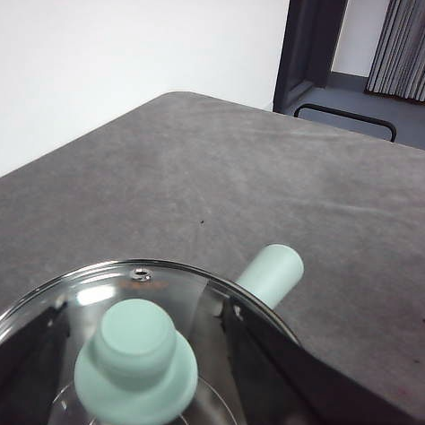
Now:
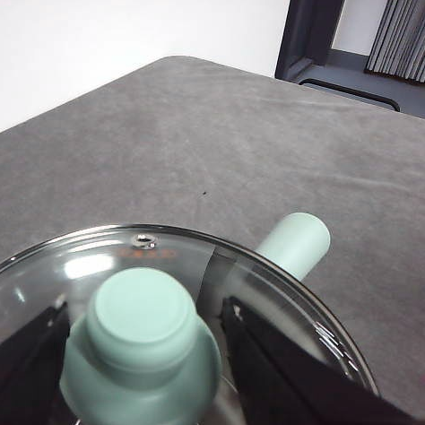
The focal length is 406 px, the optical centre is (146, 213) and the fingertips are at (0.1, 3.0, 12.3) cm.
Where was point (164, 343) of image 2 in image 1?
[151, 355]
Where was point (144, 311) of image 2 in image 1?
[137, 332]
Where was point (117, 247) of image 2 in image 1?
[119, 278]
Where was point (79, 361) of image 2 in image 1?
[90, 370]
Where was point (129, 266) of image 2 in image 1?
[127, 296]
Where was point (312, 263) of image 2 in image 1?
[287, 288]
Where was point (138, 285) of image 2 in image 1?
[132, 312]
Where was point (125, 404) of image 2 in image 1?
[125, 401]
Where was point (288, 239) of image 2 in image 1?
[265, 269]
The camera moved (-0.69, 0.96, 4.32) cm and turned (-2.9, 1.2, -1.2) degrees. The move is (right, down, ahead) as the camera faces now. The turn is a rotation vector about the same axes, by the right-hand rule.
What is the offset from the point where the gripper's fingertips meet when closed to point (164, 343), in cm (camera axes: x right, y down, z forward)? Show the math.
Same point in image 1: (151, 355)
Lens distortion: small
Corrected for the turn = (151, 355) rotated by (2.9, -1.2, 1.2) degrees = (140, 332)
Shift in x = 140 - 164 = -24 px
Pixels from centre = 140 - 146 = -6 px
Depth = (focal length * move right - pixels from centre * move ahead) / shift = (406 * (-0.69) - (-6) * 4.32) / (-24) = (-280.14 - (-25.92)) / (-24) = -254.22 / (-24) = 10.6 cm
Right of the camera = (x - centre x) * depth / focal length = (164 - 146) * 10.6 / 406 = 0.5 cm
Down from the camera = (y - centre y) * depth / focal length = (343 - 213) * 10.6 / 406 = 3.4 cm
From the fingertips = (right, down, depth) - fingertips = (0.5, 3.4, 10.6) - (0.1, 3.0, 12.3) = (0.4, 0.4, -1.7) cm
Between the fingers? yes
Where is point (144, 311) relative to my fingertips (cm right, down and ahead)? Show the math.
Same point in image 1: (137, 332)
Lens distortion: small, but there's too little parallax to triangulate reliably
Estimated depth: about 10.8 cm
Right of the camera = (x - centre x) * depth / focal length = (144 - 146) * 10.8 / 406 = -0.1 cm
Down from the camera = (y - centre y) * depth / focal length = (311 - 213) * 10.8 / 406 = 2.6 cm
From the fingertips = (right, down, depth) - fingertips = (-0.1, 2.6, 10.8) - (0.1, 3.0, 12.3) = (-0.2, -0.4, -1.5) cm
Between the fingers? yes
